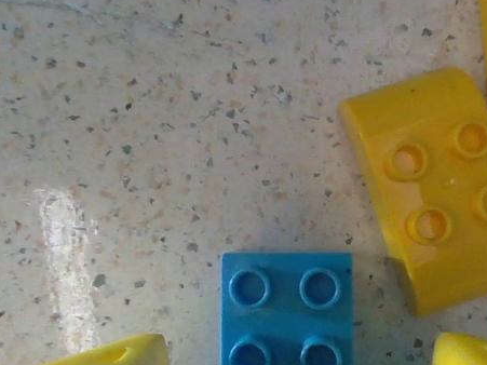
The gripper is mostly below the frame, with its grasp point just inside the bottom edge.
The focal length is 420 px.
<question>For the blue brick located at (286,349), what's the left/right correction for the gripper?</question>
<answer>Left by 0.3 centimetres.</answer>
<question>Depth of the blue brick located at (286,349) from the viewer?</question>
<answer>9.8 centimetres.</answer>
